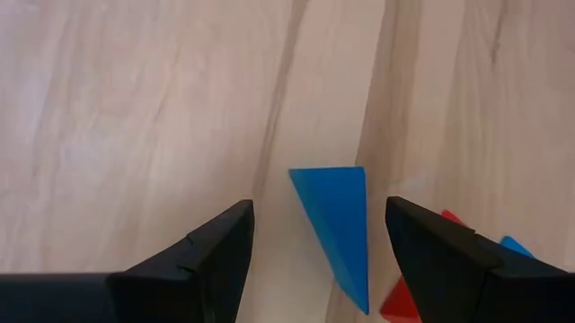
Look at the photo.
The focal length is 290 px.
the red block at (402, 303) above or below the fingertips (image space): below
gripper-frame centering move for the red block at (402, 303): right by 4.4 centimeters, down by 5.6 centimeters
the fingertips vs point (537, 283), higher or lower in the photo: higher
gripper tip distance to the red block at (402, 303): 7.3 centimeters
